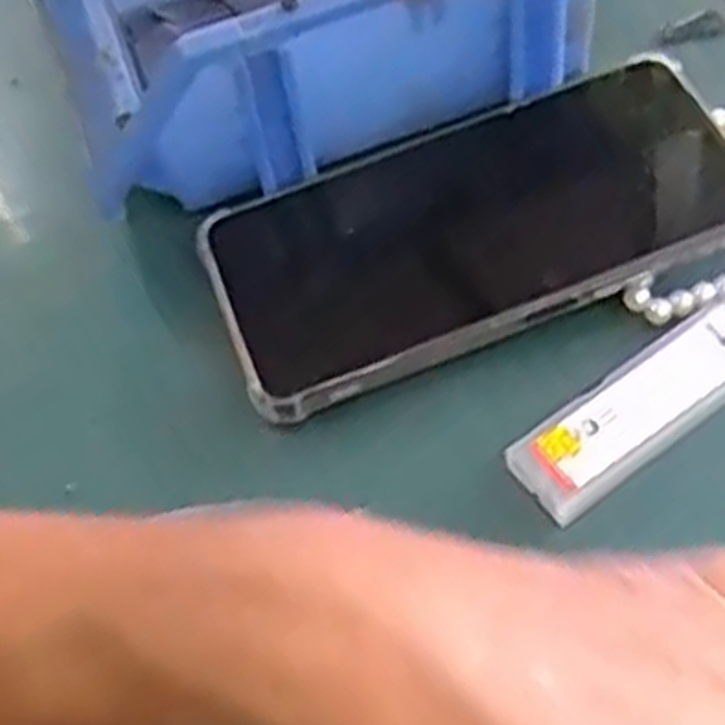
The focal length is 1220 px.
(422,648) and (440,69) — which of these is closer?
(422,648)

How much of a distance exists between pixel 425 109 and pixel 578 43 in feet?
0.185

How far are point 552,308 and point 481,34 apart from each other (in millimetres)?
95

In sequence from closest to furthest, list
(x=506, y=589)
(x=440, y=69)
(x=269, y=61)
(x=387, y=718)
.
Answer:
(x=387, y=718) < (x=506, y=589) < (x=269, y=61) < (x=440, y=69)

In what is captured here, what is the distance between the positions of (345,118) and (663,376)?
0.432 feet

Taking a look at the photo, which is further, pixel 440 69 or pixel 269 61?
pixel 440 69

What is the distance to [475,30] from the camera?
385mm

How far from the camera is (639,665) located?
0.653ft

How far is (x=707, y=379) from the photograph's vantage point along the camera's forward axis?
0.345 meters

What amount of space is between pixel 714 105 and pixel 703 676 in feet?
0.828

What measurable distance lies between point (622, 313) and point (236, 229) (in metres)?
0.128

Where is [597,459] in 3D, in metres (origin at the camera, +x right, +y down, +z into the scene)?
(0.065, 0.027, 0.339)

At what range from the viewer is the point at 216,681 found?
0.178m

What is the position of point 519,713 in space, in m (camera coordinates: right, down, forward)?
(0.023, 0.051, 0.178)

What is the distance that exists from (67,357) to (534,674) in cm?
31.5

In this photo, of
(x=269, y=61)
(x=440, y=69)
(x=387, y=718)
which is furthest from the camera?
(x=440, y=69)

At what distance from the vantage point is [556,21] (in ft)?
1.251

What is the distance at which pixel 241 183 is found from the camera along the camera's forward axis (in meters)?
0.407

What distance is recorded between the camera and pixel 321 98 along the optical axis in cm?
37.9

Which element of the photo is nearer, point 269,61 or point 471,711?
point 471,711

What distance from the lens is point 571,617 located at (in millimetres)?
199

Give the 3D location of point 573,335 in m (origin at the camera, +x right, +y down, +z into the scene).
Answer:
(0.066, -0.008, 0.382)

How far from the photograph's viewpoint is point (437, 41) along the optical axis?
1.254 feet
